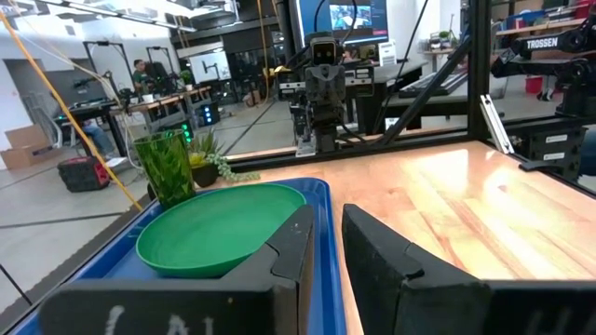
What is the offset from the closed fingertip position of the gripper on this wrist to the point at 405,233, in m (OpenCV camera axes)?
(0.133, 0.067, 0.301)

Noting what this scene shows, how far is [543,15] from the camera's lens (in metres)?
3.281

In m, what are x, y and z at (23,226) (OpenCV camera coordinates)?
(-2.686, 0.548, 2.895)

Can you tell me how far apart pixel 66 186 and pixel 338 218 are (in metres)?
4.334

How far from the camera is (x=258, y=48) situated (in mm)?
5141

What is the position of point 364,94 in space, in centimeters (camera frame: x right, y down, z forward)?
(12.4, -14.7, 58.7)

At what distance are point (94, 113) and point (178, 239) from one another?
425.3 cm

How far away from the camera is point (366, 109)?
106.1 cm

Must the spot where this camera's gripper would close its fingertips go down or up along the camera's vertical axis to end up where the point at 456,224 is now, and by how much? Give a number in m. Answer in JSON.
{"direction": "down", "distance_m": 0.056}

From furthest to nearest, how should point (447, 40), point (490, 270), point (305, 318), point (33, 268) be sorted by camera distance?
point (447, 40) → point (33, 268) → point (490, 270) → point (305, 318)

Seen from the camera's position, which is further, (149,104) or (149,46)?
(149,46)

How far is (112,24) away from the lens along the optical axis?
463.9cm

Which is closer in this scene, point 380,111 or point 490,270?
point 490,270

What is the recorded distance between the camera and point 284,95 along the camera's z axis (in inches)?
23.02

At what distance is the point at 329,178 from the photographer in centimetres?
64.0

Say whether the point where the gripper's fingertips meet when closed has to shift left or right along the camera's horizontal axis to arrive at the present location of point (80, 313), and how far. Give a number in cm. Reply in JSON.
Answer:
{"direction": "left", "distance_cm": 3.6}

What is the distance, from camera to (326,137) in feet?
2.470

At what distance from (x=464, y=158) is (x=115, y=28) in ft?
18.495

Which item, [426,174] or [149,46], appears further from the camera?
[149,46]

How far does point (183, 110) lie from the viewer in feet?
17.762

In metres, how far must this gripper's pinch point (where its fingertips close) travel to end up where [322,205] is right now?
0.401

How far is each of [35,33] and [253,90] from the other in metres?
3.133

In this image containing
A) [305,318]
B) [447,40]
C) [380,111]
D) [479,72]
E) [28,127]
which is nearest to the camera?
[305,318]

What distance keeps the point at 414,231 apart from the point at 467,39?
47.6 cm

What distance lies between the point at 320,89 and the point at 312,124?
0.206 metres

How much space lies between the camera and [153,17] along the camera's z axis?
4.811 metres

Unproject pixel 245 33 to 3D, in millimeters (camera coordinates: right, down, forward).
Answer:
(-929, -2305, 5049)
